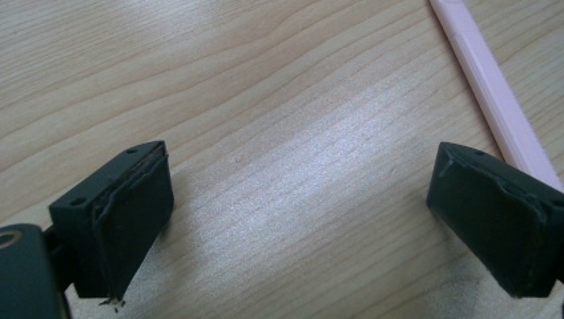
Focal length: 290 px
How far is pixel 73,100 from me, looking through this camera? Roughly is fine. -> Pixel 73,100 sits about 12 centimeters away.
What's the camera's distance to pixel 241,71? Roughly is fine. -> Somewhere near 13 centimeters.
dist pixel 28,106 to pixel 241,71? Roughly is fine. -> 9 centimeters or so.
Estimate how far from the lens pixel 169,281 is. Roughly is fine. -> Maybe 9 centimeters.
Say how far pixel 73,100 is from pixel 560,129. Roughly is fine. -> Close to 20 centimeters.
In this picture, how far from the camera is pixel 56,142? Roughly is fine. -> It's roughly 11 centimeters from the lens.
I'm wondering how far pixel 169,281 is from pixel 56,142. Roughly is fine. -> They're about 7 centimeters apart.
